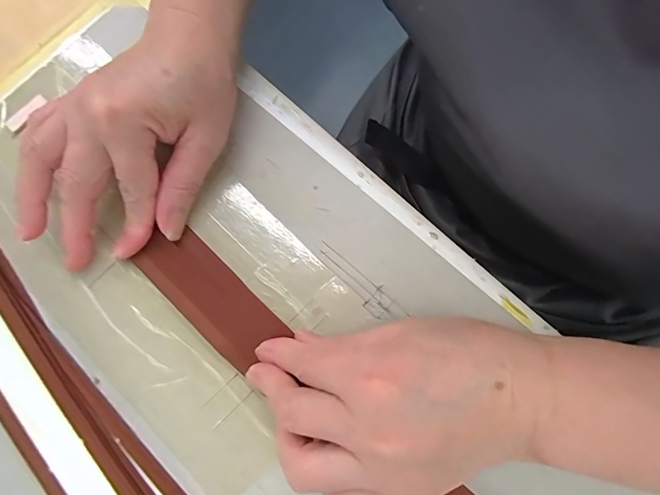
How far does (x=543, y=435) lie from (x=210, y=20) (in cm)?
26.4

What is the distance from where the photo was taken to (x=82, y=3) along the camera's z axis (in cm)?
29.6

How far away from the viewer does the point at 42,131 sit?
229 millimetres

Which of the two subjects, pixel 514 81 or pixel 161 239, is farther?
pixel 161 239

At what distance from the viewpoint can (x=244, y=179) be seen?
0.868 feet

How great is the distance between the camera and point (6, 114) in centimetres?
28.3

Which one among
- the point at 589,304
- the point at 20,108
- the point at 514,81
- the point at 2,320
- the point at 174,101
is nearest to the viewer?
the point at 514,81

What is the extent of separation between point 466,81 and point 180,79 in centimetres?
14.7

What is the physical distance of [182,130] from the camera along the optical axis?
0.758ft

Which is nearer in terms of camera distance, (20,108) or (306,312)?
(306,312)

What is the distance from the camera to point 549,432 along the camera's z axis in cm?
16.9

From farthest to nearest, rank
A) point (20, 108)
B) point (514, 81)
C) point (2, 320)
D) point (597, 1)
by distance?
point (20, 108) → point (2, 320) → point (514, 81) → point (597, 1)

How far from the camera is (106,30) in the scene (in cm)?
29.7

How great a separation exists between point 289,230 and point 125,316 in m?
0.109

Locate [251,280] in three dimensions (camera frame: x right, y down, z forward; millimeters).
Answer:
(-46, 20, 249)

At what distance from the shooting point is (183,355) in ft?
0.796

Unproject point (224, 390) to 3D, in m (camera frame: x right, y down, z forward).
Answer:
(-0.059, 0.080, 0.236)

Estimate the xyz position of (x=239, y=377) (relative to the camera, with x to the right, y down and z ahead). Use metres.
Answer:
(-0.051, 0.074, 0.238)

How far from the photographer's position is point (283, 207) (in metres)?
0.258

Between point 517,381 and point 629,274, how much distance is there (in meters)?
0.116

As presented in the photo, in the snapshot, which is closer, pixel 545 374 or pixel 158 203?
pixel 545 374

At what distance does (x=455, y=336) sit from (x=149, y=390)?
17.0 cm

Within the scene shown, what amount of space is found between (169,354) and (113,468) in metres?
0.062
